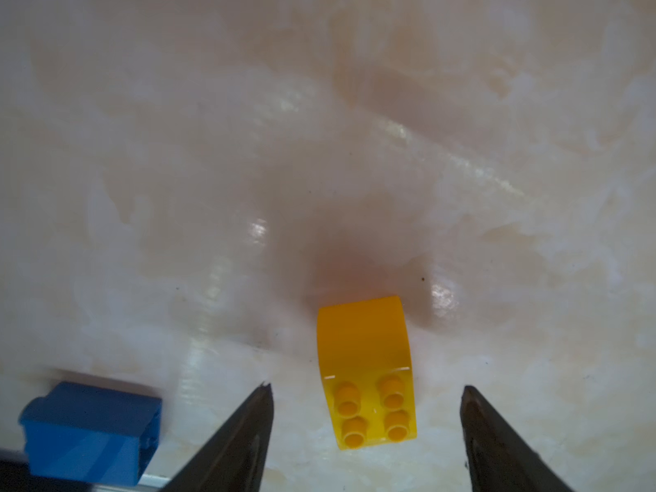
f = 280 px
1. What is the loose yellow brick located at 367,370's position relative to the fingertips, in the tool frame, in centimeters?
0.2 cm right, 0.7 cm up and 0.6 cm forward
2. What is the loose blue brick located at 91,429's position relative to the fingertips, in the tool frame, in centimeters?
10.2 cm left, 1.8 cm down and 0.2 cm forward
